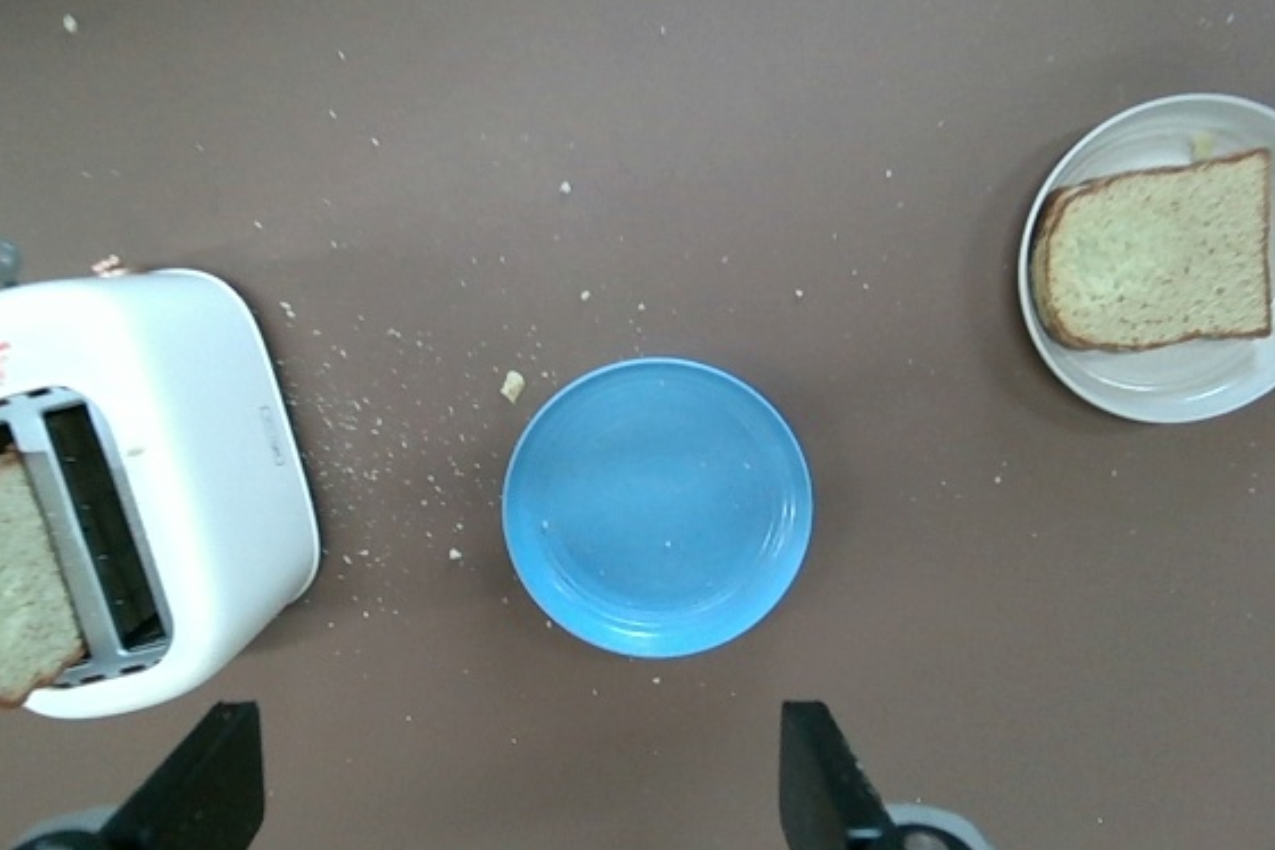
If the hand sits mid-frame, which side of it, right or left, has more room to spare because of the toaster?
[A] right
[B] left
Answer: A
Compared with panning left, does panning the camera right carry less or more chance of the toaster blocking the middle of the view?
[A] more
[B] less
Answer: B
